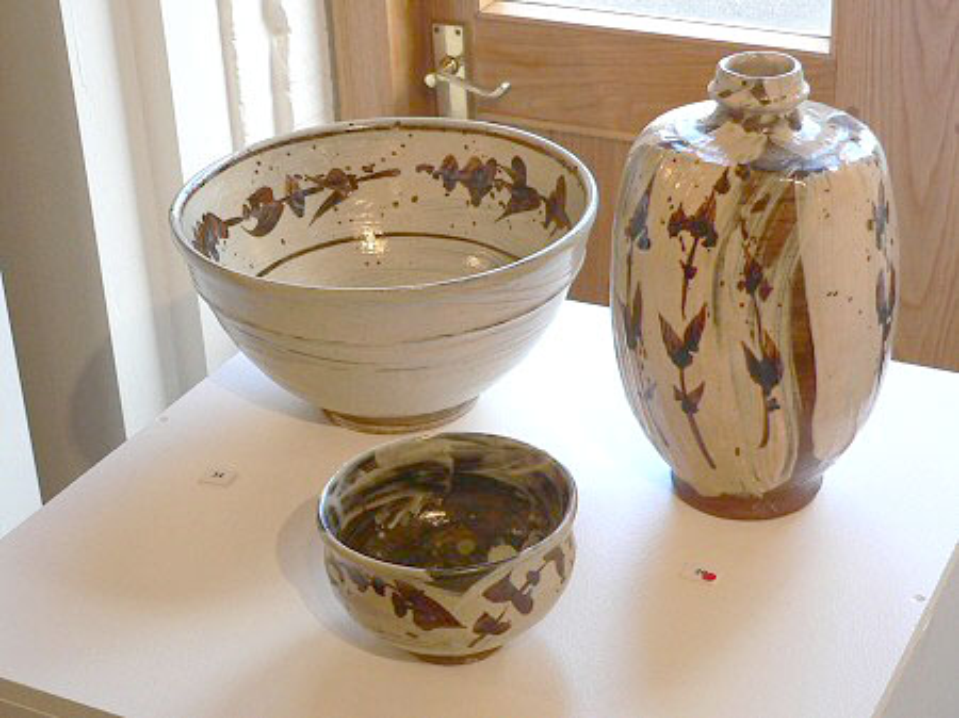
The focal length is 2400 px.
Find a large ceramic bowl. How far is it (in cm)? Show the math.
Location: (388, 258)
Opposite edges: (192, 275), (584, 246)
Size in pixels = sqrt((584 - 192)^2 + (275 - 246)^2) = 393 px
True size ≈ 32.5 cm
Depth = focal length * true size / size in pixels = 2400 * 32.5 / 393 = 198.5 cm
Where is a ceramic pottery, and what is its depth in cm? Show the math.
Location: (753, 286)
Opposite edges: (744, 516), (761, 56)
Size in pixels = sqrt((761 - 744)^2 + (516 - 56)^2) = 460 px
True size ≈ 33.2 cm
Depth = focal length * true size / size in pixels = 2400 * 33.2 / 460 = 173.2 cm
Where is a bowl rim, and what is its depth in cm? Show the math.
Location: (384, 126)
Opposite edges: (171, 207), (593, 177)
Size in pixels = sqrt((593 - 171)^2 + (207 - 177)^2) = 423 px
True size ≈ 33.4 cm
Depth = focal length * true size / size in pixels = 2400 * 33.4 / 423 = 189.5 cm
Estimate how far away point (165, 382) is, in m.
2.406
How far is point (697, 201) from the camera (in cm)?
170.6
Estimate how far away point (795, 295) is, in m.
1.704
